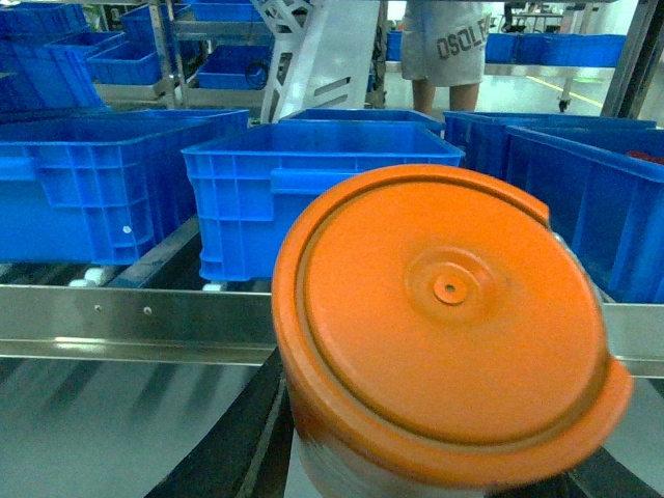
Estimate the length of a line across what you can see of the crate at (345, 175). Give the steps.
Real size ≈ 32.5 cm
Opposite edges: (199, 222), (446, 144)
Size in pixels = √((446 − 199)² + (222 − 144)²) = 259 px
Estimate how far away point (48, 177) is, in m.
0.508
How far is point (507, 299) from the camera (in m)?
0.062
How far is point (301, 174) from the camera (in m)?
0.453
